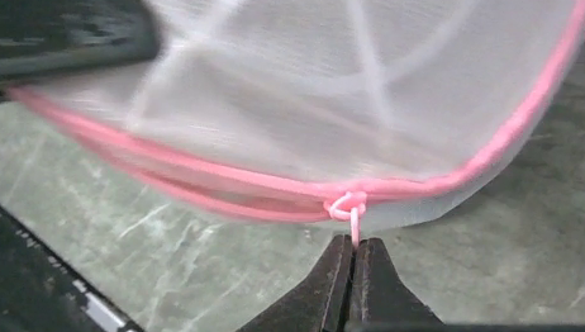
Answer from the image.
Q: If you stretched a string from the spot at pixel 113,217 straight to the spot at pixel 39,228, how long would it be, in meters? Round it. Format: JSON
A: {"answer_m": 0.06}
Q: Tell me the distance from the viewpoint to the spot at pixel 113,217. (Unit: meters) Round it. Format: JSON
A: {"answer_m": 0.34}
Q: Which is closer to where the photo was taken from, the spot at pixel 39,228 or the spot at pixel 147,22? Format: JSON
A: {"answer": "spot at pixel 147,22"}
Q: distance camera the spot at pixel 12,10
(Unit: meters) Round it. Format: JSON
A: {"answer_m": 0.13}
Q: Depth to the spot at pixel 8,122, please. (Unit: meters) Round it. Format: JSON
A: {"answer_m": 0.41}
